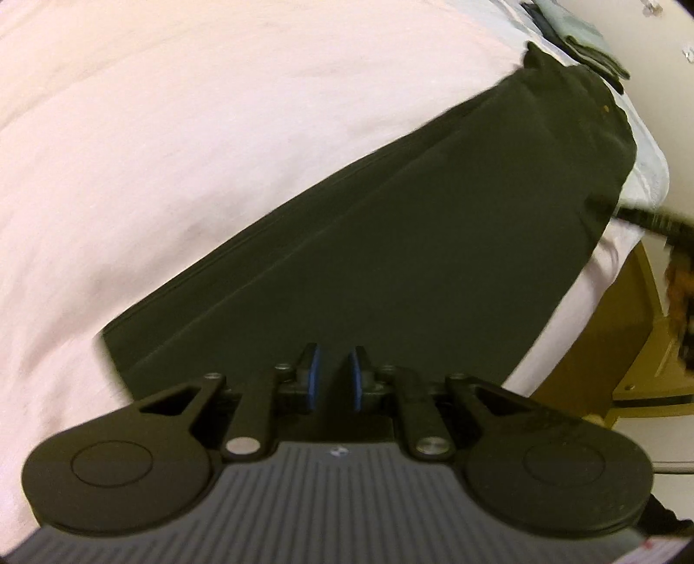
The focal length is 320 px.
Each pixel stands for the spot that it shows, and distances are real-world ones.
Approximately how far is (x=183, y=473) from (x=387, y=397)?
67mm

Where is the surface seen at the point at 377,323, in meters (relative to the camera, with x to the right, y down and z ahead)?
(0.016, 0.019, 0.175)

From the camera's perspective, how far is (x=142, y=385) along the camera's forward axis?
0.137 metres

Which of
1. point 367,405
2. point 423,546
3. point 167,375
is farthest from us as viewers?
point 167,375

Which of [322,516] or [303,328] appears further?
[303,328]

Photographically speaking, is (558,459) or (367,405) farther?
(367,405)

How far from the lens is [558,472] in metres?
0.048

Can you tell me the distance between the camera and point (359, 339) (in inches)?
6.69

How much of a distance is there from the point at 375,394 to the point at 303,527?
0.060 metres

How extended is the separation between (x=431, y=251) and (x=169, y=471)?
7.08 inches

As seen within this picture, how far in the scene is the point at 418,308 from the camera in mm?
182

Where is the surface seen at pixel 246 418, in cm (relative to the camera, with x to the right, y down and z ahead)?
(-2.5, 3.2, 7.2)

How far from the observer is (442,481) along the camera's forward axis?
0.173ft

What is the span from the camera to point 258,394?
0.086 meters

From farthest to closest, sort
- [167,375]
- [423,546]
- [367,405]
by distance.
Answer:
[167,375]
[367,405]
[423,546]

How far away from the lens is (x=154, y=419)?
6.4 cm

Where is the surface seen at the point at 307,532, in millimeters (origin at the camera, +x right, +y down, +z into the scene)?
(-7, 41, 42)

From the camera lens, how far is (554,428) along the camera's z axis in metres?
0.061

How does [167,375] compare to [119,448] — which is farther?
[167,375]

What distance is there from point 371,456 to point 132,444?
54mm

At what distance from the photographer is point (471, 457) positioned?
2.23 inches

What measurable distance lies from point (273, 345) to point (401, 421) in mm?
100

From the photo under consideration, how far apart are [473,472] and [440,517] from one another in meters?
0.013
